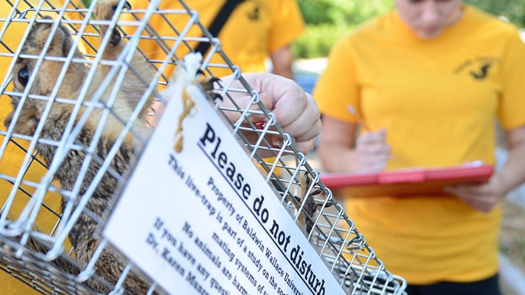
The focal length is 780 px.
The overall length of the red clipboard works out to 0.31 m.
